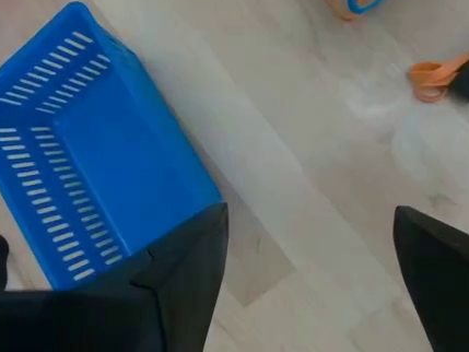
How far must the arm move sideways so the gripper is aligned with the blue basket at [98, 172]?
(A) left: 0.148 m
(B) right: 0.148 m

A

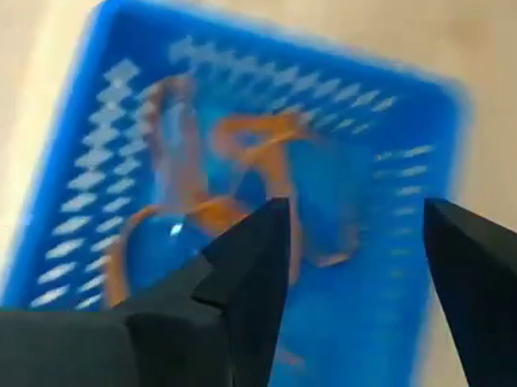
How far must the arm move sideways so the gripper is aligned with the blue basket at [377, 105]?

right: 0.010 m

